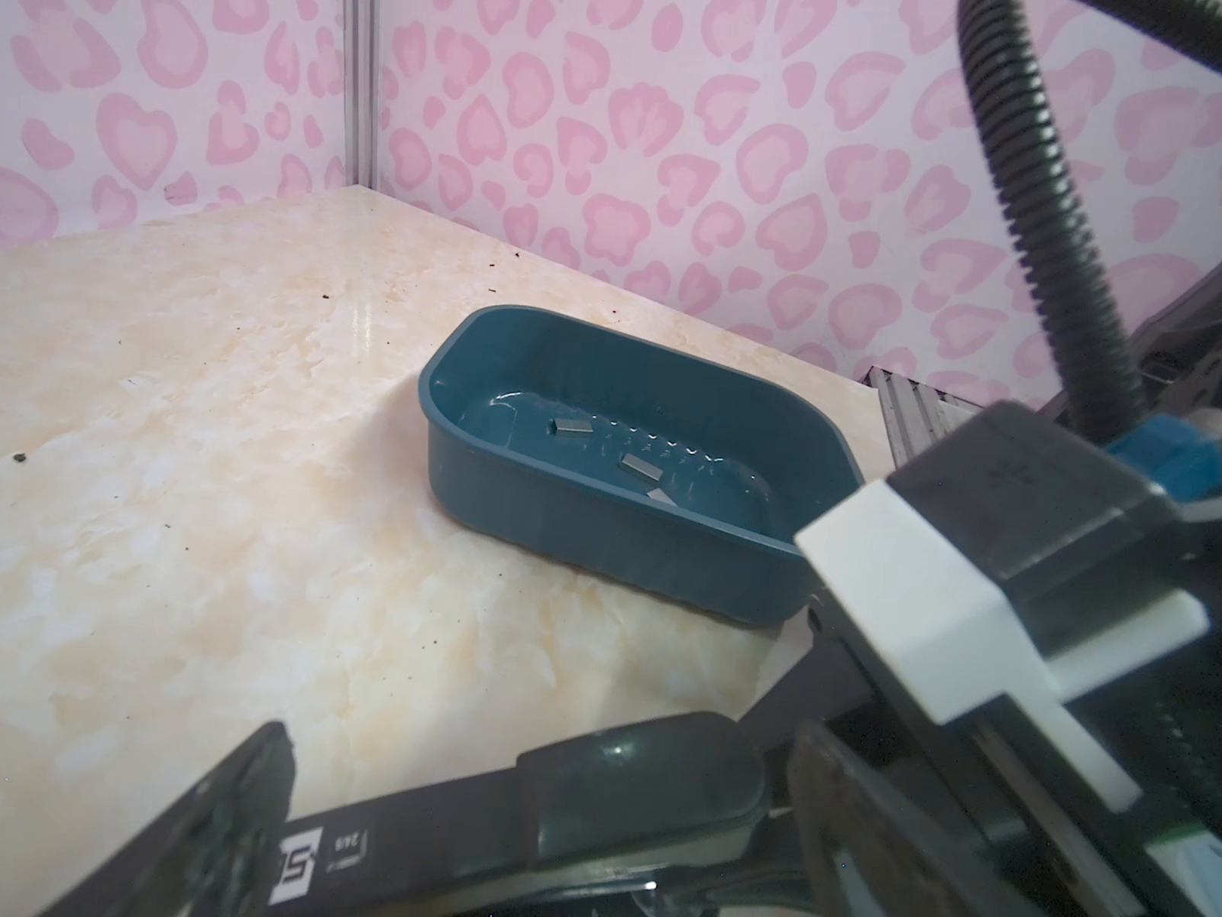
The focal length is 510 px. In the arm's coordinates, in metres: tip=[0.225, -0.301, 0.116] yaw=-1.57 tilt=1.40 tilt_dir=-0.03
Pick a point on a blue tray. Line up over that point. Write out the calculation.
Blue tray: pixel (751, 460)
Where the gripper would land: (491, 856)
Gap right in the picture ≈ 0.178 m
Gap up in the picture ≈ 0.246 m
Picture right, in the arm's axes = (cos(yaw), sin(yaw)) = (cos(-1.57), sin(-1.57)) = (0.001, -1.000)
Picture up, in the arm's axes = (-sin(yaw), cos(yaw)) = (1.000, 0.001)
Move = gap right * picture right + gap up * picture up = 0.178 * (0.001, -1.000) + 0.246 * (1.000, 0.001) = (0.246, -0.178) m
Goal = tip + move = (0.225, -0.301) + (0.246, -0.178) = (0.471, -0.479) m
Length of the move = sqrt(0.246^2 + (-0.178)^2) = 0.304 m
Lined up before the move (within 0.02 m)? 0.304 >= 0.02, so no
